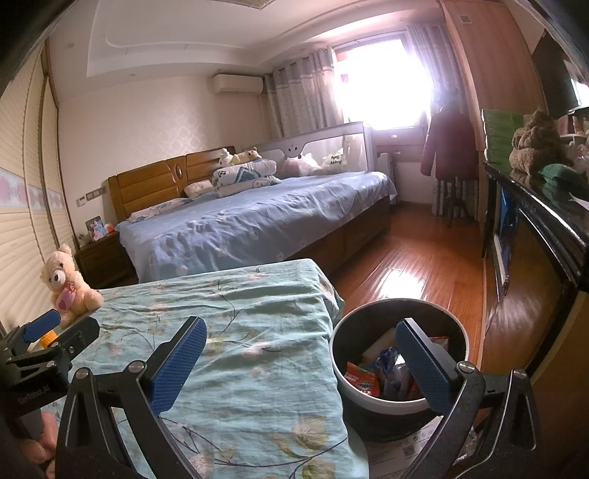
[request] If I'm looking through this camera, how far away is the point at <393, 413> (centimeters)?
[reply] 17.9 centimeters.
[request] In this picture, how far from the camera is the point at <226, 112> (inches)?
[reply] 98.9 inches.
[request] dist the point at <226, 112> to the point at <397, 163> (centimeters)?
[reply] 225.8 centimeters.
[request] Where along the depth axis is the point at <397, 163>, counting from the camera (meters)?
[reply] 2.137 meters.
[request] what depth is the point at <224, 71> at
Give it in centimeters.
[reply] 219.0 centimeters.
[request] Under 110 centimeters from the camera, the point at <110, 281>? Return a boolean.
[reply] False
